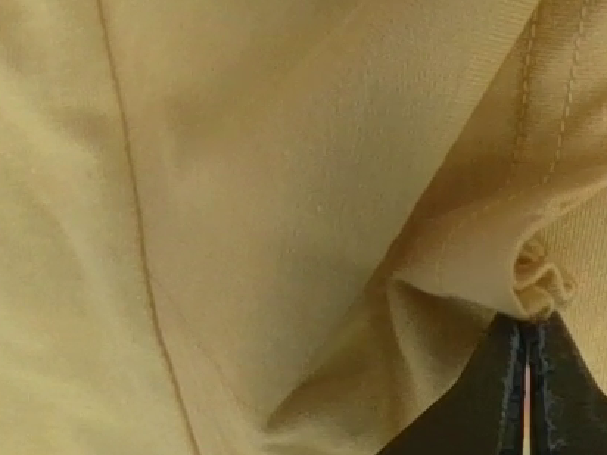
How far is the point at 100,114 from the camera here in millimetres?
165

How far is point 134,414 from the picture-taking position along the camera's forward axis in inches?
7.40

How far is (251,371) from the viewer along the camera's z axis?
172mm

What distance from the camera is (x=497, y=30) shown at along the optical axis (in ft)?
0.428

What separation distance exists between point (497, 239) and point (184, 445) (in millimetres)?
77

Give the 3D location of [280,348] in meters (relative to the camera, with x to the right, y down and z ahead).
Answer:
(-0.003, 0.020, 0.167)

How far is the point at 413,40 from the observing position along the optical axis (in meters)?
0.135

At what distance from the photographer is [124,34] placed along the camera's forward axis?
15.9cm

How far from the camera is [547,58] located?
138 mm

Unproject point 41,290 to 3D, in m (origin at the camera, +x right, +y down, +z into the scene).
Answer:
(-0.044, 0.011, 0.182)

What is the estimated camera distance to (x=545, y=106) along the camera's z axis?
14.1cm

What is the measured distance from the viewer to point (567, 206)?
0.146 m

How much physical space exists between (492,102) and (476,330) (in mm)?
39

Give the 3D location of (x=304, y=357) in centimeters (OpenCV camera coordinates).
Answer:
(0.1, 2.2, 16.6)

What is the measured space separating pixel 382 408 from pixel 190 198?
4.9 cm
